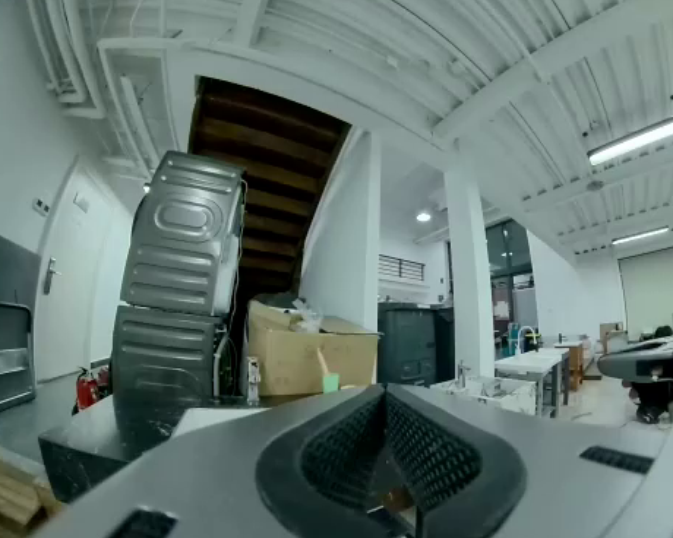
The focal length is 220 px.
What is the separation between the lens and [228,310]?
1.195 m

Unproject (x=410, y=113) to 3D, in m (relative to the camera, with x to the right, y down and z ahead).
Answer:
(0.559, -1.308, 1.548)

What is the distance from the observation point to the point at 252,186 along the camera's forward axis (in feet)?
6.905

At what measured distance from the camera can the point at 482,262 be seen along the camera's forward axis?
59.41 inches

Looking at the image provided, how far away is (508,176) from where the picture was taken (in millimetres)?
2012

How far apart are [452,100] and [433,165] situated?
61.9cm

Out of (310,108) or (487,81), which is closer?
(487,81)

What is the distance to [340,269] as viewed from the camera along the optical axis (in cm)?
175.1

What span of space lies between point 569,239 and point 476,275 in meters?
3.708

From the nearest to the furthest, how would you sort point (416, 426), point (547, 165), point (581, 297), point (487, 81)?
point (416, 426)
point (487, 81)
point (547, 165)
point (581, 297)

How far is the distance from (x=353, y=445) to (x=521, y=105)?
238.7cm

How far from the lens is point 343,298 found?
1.608 metres

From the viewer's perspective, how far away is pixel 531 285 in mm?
4085

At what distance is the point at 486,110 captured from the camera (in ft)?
4.038

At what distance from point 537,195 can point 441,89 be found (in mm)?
2094

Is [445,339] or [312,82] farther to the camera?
[445,339]

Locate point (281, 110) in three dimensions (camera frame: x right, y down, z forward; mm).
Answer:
(-494, -1292, 1622)

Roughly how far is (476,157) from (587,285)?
15.080ft

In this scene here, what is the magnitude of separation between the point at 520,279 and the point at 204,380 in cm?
627.1

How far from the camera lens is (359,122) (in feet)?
5.088

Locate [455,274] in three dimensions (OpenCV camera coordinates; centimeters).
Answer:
(97.8, 4.0, 164.8)

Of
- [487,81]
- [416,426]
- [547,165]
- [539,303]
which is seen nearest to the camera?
[416,426]

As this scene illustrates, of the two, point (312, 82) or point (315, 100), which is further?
point (315, 100)
